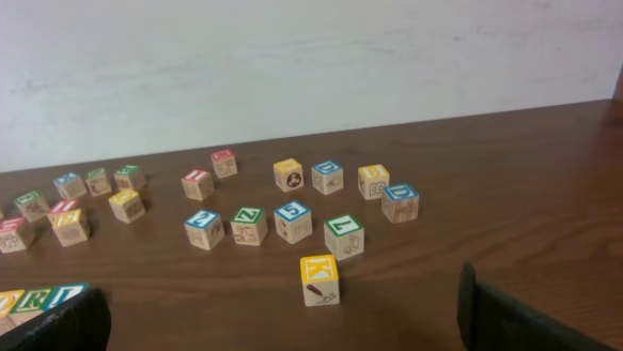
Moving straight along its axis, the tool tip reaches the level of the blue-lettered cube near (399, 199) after 259 mm.
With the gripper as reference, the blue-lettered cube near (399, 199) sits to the right.
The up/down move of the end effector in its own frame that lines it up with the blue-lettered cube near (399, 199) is 90 mm down.
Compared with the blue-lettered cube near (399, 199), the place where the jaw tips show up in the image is lower.
